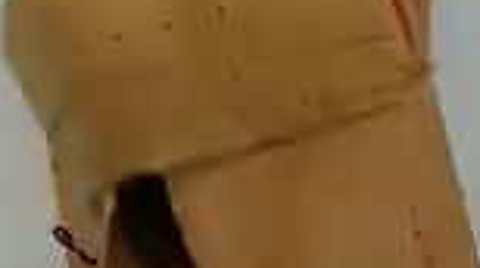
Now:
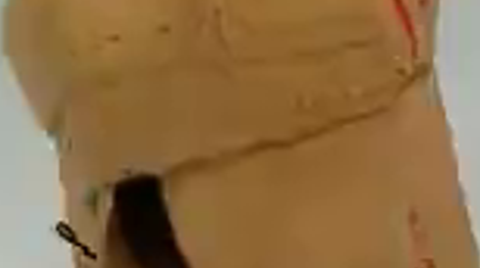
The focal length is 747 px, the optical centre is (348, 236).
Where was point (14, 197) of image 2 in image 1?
out of view
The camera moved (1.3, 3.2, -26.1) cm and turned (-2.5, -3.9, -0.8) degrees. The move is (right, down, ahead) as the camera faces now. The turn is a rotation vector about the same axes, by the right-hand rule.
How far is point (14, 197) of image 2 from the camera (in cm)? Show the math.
In image 1: out of view, so can't triangulate
Depth by eye ≈ 68.6 cm
